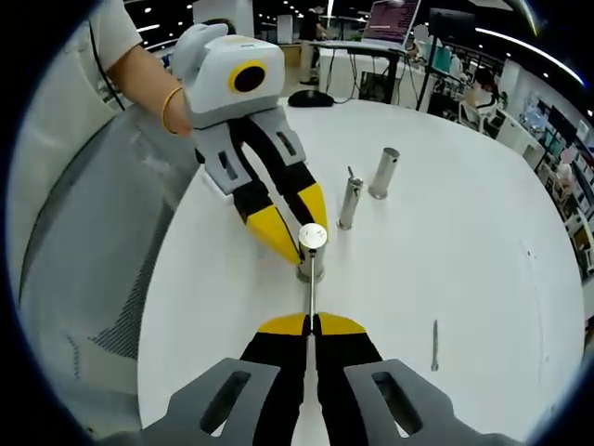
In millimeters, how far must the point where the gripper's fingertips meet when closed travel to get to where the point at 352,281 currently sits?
64

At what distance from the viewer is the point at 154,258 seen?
0.228m

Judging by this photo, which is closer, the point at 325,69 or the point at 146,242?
the point at 146,242

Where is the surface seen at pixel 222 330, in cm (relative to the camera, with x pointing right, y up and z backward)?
(-7.5, -9.2, -14.7)

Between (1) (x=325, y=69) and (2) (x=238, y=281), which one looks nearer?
(2) (x=238, y=281)

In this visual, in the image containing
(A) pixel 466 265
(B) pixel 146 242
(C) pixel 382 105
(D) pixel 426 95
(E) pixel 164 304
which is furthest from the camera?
(D) pixel 426 95

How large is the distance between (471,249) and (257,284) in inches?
10.38

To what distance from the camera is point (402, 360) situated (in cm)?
13.0

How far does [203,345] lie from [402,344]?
17.9 cm

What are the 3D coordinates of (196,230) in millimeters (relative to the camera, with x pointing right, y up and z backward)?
(-130, -4, -207)

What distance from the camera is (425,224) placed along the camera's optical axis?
21.2cm

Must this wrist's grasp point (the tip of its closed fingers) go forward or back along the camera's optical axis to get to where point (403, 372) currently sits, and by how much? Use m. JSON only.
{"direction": "back", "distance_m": 0.079}

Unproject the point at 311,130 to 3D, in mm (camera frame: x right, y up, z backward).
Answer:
(9, 178, -333)

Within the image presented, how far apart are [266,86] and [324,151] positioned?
185mm

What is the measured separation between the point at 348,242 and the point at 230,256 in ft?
0.400

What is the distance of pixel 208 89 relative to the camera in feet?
0.302

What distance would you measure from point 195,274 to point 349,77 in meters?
2.013

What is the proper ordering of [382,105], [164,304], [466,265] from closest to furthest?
[164,304] → [466,265] → [382,105]

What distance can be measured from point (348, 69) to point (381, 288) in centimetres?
197.3

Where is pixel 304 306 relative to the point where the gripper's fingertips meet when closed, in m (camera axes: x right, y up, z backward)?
(-0.005, -0.007, -0.037)

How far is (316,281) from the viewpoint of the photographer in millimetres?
176

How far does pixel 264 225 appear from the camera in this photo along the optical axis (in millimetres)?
128

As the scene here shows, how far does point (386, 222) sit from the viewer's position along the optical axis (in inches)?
8.44

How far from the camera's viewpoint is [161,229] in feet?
0.810

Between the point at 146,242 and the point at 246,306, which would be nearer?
the point at 246,306

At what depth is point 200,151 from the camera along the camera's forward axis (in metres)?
0.121

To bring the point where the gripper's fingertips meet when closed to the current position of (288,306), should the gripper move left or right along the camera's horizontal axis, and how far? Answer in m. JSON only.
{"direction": "left", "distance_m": 0.020}
